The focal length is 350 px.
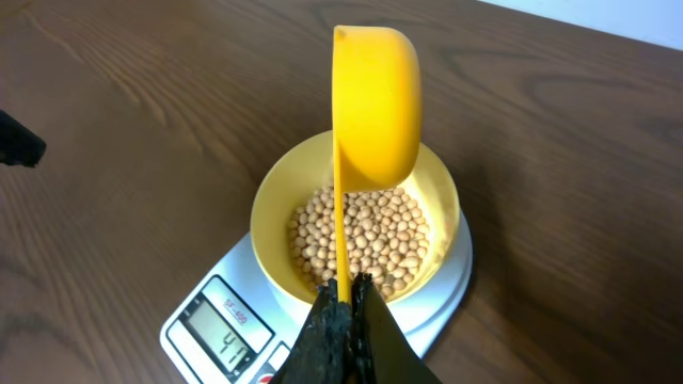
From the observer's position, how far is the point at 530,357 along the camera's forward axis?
0.216m

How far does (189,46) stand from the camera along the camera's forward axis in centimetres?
46.6

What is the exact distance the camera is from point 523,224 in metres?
0.262

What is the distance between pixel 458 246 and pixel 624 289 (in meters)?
0.117

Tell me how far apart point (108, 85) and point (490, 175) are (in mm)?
474

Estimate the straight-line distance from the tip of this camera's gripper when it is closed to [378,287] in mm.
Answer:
120

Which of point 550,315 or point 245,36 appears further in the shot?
point 245,36

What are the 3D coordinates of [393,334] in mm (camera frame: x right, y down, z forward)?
(11, 28, 67)

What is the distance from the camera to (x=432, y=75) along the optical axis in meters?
0.362

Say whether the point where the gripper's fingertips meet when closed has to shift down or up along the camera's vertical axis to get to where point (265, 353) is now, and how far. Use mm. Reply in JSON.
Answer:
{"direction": "down", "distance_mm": 71}

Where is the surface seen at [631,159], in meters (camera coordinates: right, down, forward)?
(0.235, -0.025, 0.275)

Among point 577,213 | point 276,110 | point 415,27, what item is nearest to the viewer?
point 577,213

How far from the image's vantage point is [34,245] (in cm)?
32.9

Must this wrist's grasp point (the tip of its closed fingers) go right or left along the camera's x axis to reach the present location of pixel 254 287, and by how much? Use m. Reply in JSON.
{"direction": "left", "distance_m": 0.059}

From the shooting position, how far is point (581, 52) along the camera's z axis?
34.4 cm

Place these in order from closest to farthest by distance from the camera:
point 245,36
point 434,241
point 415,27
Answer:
point 434,241, point 415,27, point 245,36

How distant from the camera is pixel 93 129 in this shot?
1.334 ft

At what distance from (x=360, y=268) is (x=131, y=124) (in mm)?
339

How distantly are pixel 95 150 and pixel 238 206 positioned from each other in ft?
0.672

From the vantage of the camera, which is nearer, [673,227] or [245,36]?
[673,227]

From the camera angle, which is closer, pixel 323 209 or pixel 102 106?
pixel 323 209

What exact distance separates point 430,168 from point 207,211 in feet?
0.689

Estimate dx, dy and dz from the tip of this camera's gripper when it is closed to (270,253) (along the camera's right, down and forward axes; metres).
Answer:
(-0.040, 0.003, 0.112)

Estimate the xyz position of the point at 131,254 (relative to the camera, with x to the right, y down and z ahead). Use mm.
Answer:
(-183, 57, 306)

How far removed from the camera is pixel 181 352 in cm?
23.7

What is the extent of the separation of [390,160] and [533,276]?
182mm

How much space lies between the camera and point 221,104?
39.3 centimetres
